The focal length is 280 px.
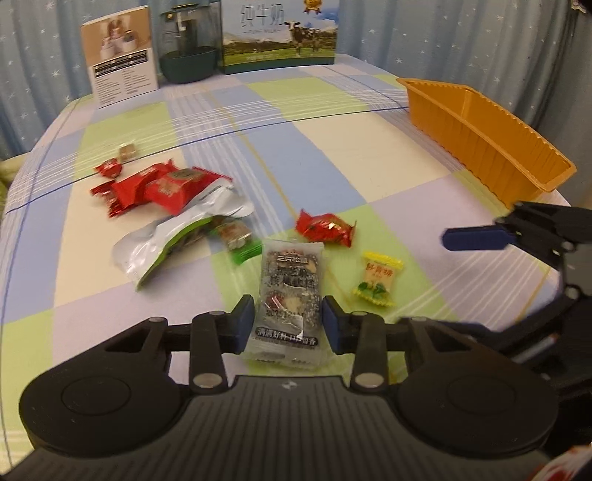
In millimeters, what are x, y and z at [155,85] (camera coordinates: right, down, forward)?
(-262, -293, 443)

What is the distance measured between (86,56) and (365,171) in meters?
0.523

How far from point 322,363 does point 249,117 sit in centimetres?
32.3

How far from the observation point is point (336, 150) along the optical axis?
309 mm

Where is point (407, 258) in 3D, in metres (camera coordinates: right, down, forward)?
(0.096, 0.019, 0.210)

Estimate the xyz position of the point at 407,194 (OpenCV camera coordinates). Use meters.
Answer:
(0.122, -0.041, 0.264)

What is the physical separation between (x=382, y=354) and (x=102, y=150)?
392mm

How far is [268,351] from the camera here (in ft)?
0.445

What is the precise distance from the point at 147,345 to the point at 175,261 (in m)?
0.133

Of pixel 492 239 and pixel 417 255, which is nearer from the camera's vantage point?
pixel 492 239

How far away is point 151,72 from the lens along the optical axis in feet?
1.384

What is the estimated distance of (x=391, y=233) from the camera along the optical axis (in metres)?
0.227

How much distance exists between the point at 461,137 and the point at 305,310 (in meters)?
0.301

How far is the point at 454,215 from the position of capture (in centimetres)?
24.6

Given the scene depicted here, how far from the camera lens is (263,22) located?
445 millimetres

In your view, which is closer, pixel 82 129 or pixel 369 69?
pixel 82 129

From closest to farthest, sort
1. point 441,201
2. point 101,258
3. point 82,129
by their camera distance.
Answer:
point 101,258 → point 441,201 → point 82,129

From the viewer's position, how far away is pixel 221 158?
11.32 inches

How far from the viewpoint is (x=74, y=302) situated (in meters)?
0.165

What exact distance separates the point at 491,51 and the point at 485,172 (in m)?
0.948

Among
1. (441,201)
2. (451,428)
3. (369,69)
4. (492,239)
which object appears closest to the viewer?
(451,428)

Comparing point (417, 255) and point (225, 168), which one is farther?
point (225, 168)

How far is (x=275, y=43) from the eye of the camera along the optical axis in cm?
48.8
